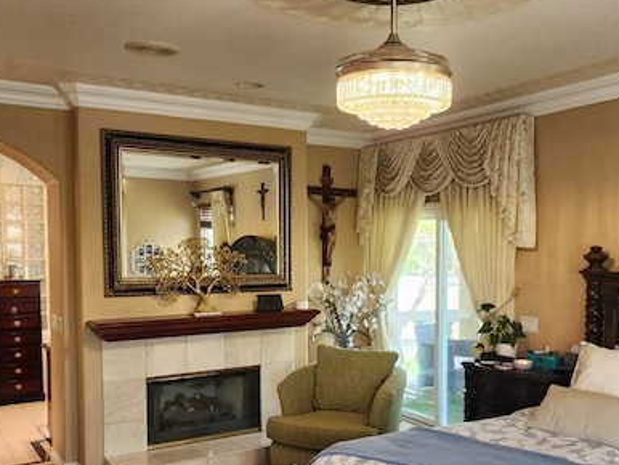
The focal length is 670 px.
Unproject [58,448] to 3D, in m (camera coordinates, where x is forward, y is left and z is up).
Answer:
(4.86, 1.81, -1.57)

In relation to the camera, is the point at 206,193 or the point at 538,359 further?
the point at 206,193

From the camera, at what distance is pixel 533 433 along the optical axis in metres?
3.14

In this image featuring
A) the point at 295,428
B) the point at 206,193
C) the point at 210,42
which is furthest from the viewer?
the point at 206,193

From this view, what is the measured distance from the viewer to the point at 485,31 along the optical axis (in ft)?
10.6

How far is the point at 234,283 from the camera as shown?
5.08 metres

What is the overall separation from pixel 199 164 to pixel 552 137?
250cm

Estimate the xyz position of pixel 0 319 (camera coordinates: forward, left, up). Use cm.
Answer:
(698, 312, -90)

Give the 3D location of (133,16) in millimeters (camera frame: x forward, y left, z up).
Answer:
(3149, 782, 962)

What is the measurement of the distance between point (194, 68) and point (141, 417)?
94.5 inches

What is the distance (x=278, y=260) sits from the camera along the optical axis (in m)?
5.26

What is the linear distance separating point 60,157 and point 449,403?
3.57 metres

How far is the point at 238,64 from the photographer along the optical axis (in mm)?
3956

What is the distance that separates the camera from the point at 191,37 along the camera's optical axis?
11.3ft

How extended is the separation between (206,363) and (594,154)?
120 inches

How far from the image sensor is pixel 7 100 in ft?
14.8

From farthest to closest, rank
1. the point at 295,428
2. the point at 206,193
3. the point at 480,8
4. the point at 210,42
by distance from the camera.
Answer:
1. the point at 206,193
2. the point at 295,428
3. the point at 210,42
4. the point at 480,8

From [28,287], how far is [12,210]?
851 millimetres

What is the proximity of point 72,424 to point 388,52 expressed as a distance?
11.9ft

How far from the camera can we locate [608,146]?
13.2 ft

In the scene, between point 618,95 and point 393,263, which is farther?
point 393,263

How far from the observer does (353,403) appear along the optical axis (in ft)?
15.0

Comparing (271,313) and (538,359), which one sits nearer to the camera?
(538,359)
